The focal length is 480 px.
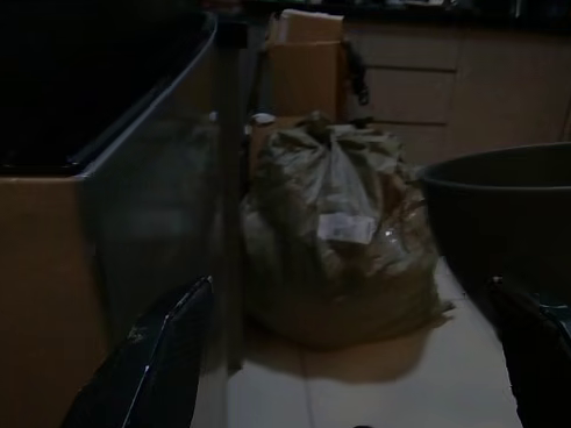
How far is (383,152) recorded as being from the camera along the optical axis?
45.00 inches

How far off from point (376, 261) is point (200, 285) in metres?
0.94

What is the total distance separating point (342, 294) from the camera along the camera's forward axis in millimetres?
1043

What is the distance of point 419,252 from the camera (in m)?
1.07

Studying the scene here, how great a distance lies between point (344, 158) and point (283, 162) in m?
0.16

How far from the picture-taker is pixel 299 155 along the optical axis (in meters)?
1.12

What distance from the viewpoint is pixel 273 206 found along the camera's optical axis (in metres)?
1.07

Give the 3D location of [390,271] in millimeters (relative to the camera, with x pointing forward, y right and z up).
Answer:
(1034, 231, -128)

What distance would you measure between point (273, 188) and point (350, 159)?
21.3cm

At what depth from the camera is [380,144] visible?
115.2 cm

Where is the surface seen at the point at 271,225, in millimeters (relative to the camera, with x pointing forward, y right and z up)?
(1067, -30, -26)

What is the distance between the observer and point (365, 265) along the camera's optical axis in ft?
3.35

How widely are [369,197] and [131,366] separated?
3.397ft

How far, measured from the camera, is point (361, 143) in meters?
1.16

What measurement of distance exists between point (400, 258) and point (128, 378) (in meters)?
1.02

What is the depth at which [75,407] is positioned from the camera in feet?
0.24

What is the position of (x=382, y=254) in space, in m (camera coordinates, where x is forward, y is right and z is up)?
(1.035, 0.213, -0.090)
